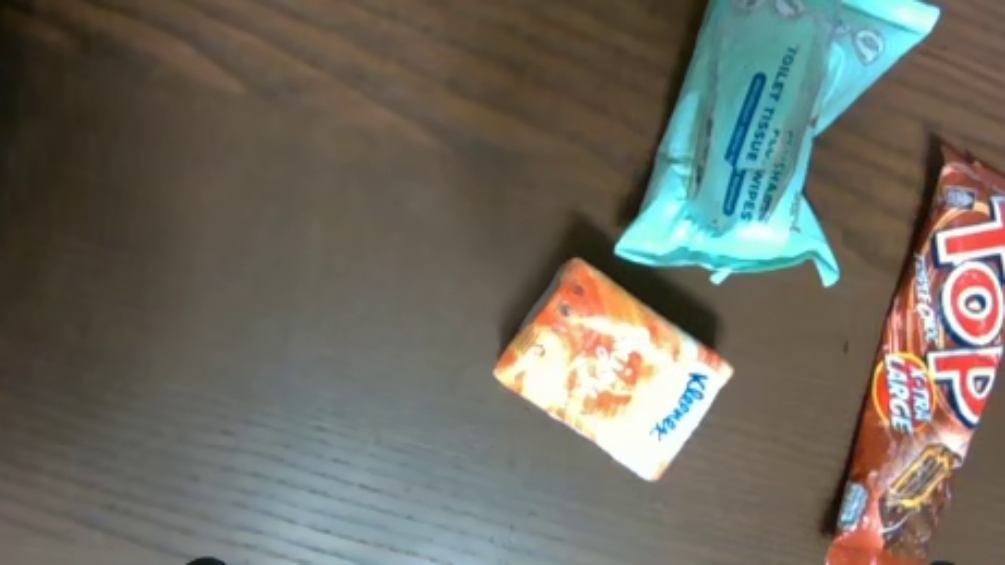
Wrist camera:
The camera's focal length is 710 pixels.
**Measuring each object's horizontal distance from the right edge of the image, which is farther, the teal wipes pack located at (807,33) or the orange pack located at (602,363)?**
the orange pack

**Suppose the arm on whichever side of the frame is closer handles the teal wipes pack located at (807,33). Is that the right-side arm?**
yes

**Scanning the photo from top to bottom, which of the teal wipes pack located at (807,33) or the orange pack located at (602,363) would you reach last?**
the orange pack

